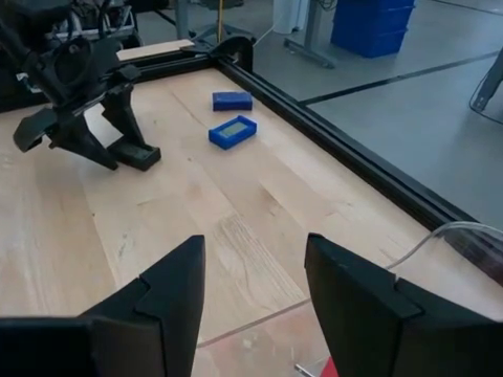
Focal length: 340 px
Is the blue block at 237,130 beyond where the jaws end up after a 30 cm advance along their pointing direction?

Yes

